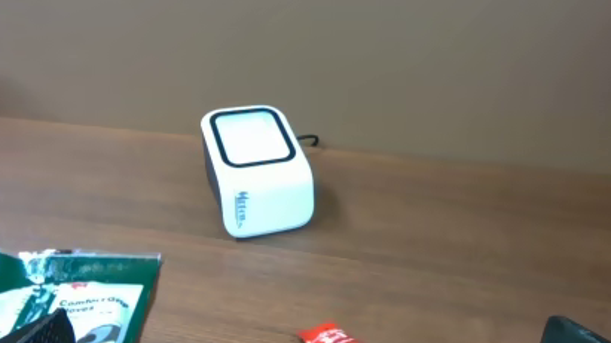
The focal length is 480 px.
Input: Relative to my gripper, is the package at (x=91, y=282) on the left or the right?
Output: left
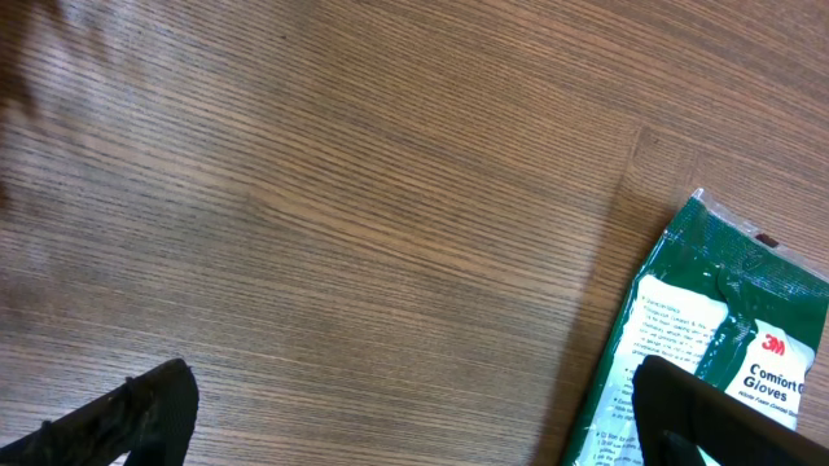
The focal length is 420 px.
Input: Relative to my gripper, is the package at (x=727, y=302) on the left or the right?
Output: right
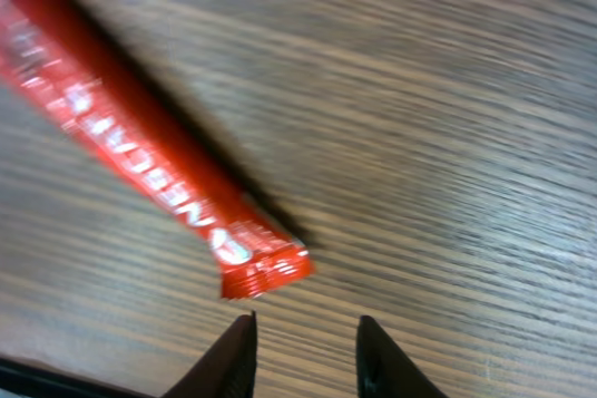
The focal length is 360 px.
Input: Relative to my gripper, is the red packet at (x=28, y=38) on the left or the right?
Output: left
